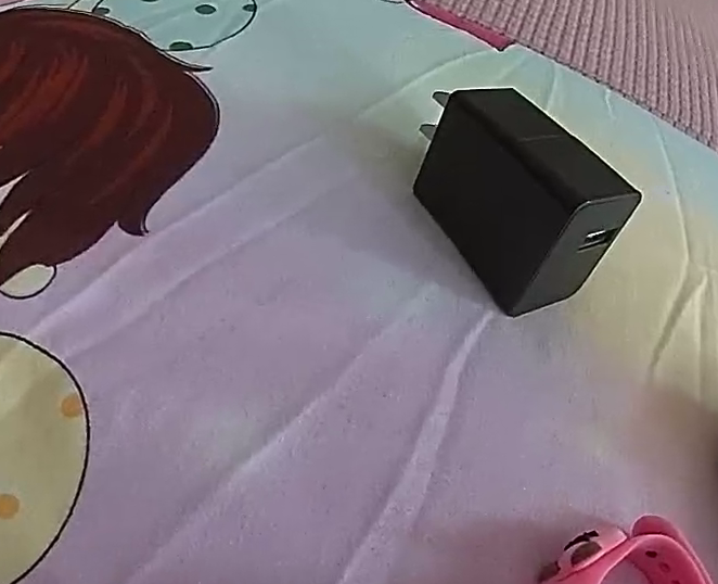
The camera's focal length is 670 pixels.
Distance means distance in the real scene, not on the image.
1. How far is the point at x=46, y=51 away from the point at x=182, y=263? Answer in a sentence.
The straight-line distance between the point at x=46, y=51 and the point at x=182, y=263 is 4.1 inches.
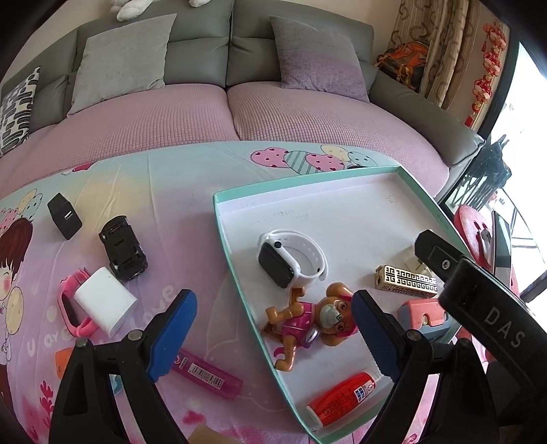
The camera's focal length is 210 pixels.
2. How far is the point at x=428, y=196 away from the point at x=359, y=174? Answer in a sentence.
The straight-line distance between the point at x=428, y=196 and the point at x=359, y=174 is 4.8 inches.
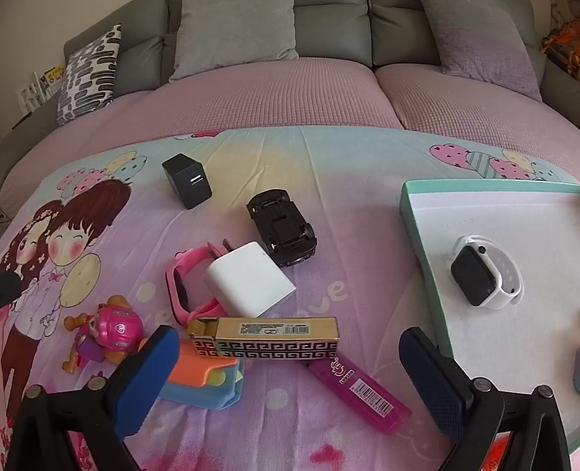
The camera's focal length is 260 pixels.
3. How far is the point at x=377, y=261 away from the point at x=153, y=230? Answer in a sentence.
The straight-line distance between the point at x=377, y=261 and the point at x=153, y=230 is 8.0 inches.
